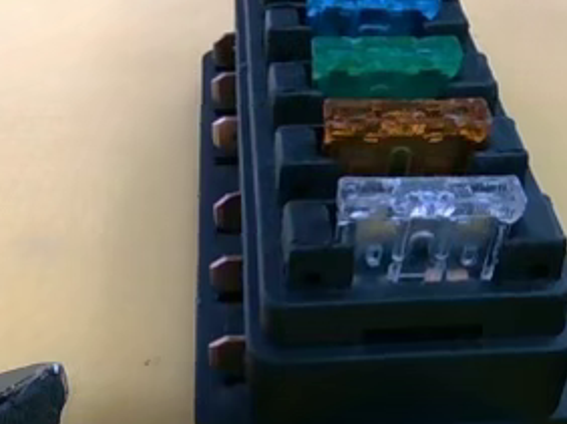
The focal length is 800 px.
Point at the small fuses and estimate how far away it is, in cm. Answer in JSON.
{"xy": [389, 71], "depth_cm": 11.1}
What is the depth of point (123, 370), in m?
0.117
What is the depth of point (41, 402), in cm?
10.0
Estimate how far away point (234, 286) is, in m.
0.110
